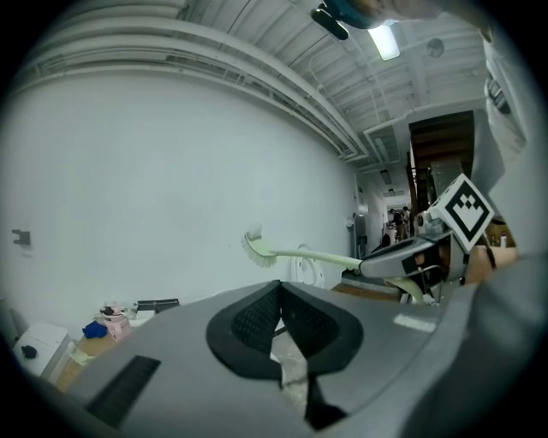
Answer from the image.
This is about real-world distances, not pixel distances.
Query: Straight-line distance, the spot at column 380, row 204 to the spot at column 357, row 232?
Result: approximately 4.17 metres
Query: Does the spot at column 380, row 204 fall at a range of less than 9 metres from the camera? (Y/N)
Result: Y
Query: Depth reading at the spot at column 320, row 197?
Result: approximately 1.79 metres
